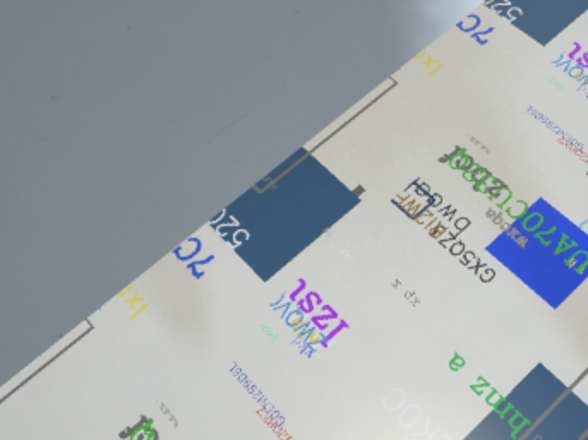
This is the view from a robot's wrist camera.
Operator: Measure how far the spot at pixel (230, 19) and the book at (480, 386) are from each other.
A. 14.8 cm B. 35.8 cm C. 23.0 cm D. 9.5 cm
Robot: A
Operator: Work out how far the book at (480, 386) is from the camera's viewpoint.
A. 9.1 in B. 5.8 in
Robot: B
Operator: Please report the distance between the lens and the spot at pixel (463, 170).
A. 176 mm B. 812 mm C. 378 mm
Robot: A
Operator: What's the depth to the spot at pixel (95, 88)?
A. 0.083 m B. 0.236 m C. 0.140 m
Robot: B
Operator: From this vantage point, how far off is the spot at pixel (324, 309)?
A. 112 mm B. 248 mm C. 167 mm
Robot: C
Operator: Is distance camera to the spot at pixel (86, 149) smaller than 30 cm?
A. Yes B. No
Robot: A
